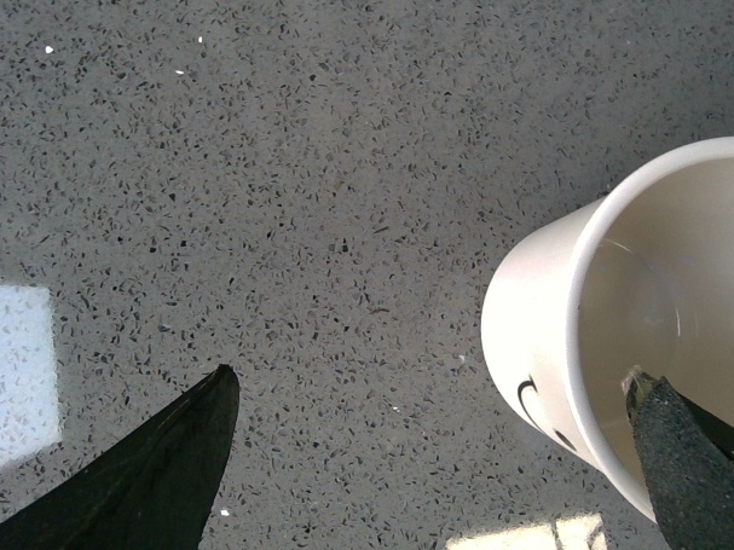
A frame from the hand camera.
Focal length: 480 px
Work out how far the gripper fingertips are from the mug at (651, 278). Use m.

0.128 meters.

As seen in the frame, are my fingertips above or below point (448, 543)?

Above.

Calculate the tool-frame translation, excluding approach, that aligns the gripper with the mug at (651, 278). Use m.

0.094 meters to the right, then 0.022 meters down.

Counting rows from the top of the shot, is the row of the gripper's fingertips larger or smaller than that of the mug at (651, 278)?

Larger.

